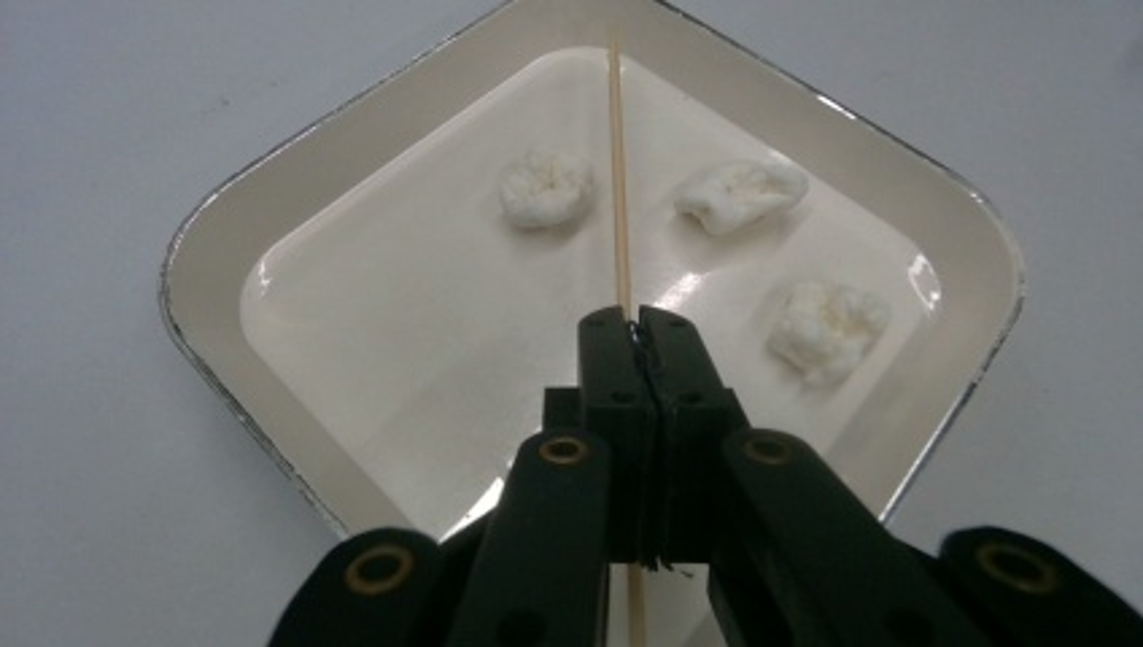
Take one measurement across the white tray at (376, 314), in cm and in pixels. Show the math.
Actual span ~ 18.6 cm
Edge pixels: (162, 281), (1013, 245)
Apparent span = sqrt((1013 - 162)**2 + (281 - 245)**2) = 852 px
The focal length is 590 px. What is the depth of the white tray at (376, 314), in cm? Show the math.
Depth = focal length * actual span / apparent span = 590 * 18.6 / 852 = 12.9 cm
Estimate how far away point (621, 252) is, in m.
0.146
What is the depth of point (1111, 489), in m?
0.125
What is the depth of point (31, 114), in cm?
16.4
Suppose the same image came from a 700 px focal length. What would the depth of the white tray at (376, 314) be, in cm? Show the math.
Depth = focal length * actual span / apparent span = 700 * 18.6 / 852 = 15.3 cm
